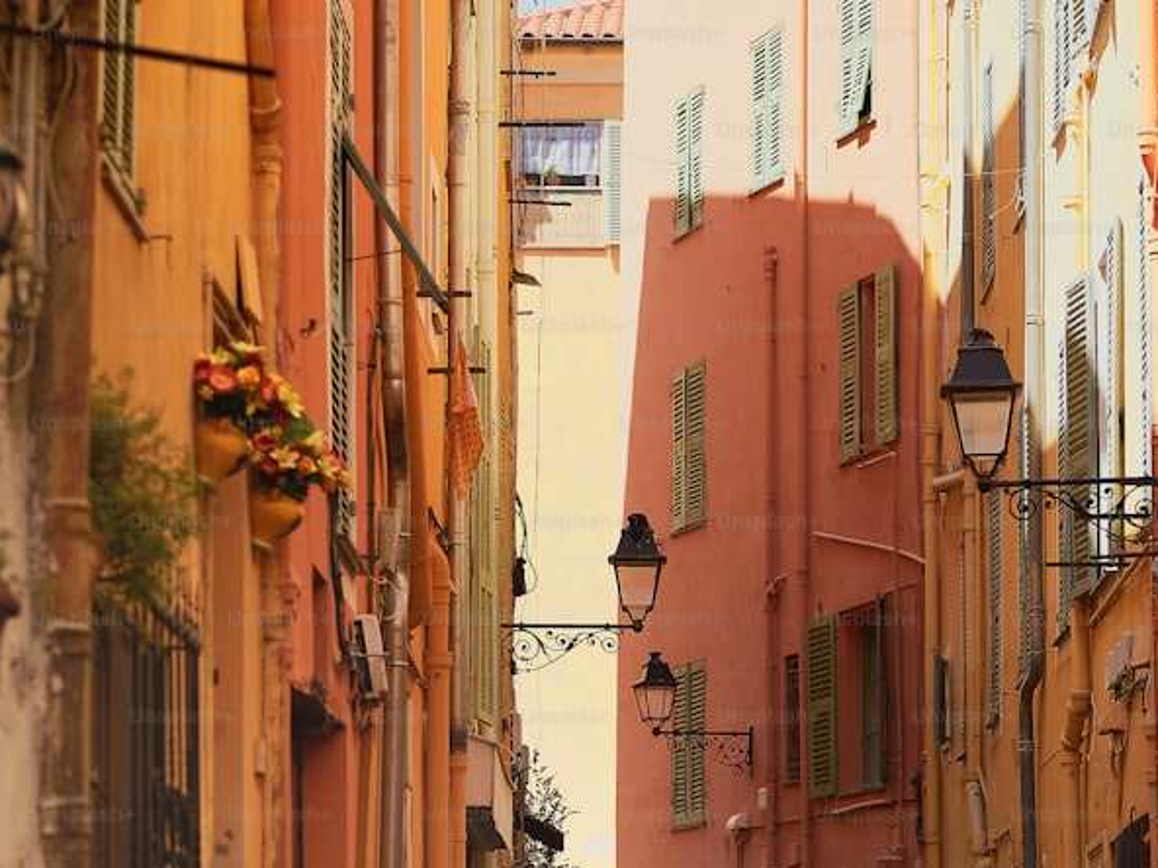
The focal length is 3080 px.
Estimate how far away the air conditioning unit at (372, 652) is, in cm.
1285.2
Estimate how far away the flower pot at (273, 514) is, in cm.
957.8
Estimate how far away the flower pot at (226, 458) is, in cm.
884.4
